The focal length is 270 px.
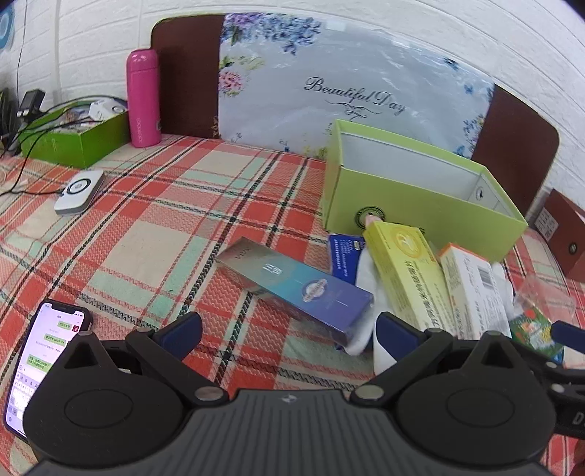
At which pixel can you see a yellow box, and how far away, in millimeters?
(406, 269), 210 millimeters

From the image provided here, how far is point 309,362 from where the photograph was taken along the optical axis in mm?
205

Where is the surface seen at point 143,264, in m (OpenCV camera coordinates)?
(-0.148, 0.018, 0.250)

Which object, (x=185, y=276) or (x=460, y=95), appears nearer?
(x=185, y=276)

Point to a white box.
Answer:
(472, 289)

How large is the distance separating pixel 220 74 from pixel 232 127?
109 mm

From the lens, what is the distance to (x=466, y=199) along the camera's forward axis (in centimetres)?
41.4

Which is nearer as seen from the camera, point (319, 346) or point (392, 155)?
point (319, 346)

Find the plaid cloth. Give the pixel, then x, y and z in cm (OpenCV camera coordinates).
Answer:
[154,227], at (-15.6, -2.3, 28.9)

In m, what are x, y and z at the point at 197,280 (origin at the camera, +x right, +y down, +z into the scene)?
(-0.086, 0.031, 0.249)

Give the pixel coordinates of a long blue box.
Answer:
(304, 287)

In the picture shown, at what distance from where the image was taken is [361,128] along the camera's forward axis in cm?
37.1

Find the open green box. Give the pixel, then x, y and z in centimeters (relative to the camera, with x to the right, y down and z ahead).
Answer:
[421, 205], at (14.8, -4.7, 27.5)

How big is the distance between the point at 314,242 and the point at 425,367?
244 mm

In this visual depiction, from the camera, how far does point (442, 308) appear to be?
19.3 cm

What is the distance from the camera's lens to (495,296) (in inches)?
7.81

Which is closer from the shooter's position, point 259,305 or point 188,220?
point 259,305

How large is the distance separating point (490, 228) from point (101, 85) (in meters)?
0.825

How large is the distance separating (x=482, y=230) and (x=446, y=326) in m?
0.182

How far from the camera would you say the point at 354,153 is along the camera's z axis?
392 mm

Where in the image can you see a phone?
(44, 363)

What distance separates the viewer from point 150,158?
40.6cm

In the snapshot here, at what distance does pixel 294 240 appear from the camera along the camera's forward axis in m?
0.305
